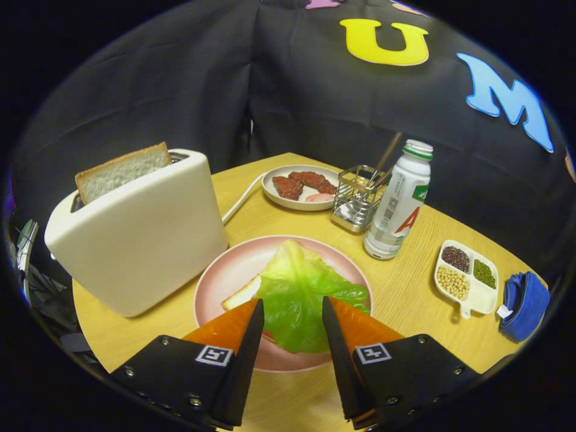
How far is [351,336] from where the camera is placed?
0.081 m

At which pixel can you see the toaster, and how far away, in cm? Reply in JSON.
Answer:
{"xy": [139, 234], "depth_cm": 15.5}

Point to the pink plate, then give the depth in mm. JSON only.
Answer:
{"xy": [223, 270], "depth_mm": 237}

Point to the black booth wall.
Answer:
[205,78]

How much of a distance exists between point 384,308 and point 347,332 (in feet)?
0.537

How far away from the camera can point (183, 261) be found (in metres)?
0.217

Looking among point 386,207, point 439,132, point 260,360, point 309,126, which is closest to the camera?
point 260,360

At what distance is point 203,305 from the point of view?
0.193 m

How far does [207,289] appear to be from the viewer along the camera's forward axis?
211 millimetres

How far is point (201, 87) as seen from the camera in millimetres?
581

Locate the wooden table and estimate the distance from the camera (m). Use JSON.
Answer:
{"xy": [415, 288], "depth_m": 0.229}

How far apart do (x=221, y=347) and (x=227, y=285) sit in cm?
16.4

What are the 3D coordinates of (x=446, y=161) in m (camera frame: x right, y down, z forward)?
(0.439, -0.182, 0.396)

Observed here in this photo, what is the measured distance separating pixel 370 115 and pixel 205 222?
22.18 inches

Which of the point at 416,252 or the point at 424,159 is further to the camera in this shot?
the point at 416,252

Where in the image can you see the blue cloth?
[526, 303]

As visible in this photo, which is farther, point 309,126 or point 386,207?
point 309,126

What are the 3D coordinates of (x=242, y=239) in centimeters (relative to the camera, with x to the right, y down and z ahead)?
(-7.7, 4.4, 32.6)

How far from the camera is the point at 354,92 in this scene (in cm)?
47.2

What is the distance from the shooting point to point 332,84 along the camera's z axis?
1.633ft

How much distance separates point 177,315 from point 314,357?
0.590 ft

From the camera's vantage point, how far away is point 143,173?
0.570 ft
